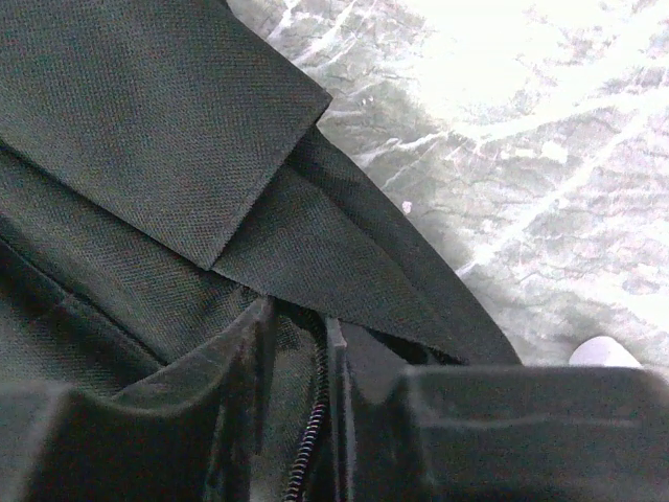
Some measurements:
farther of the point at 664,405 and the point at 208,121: The point at 208,121
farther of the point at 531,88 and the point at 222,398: The point at 531,88
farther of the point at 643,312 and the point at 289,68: The point at 643,312
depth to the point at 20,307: 15.2cm
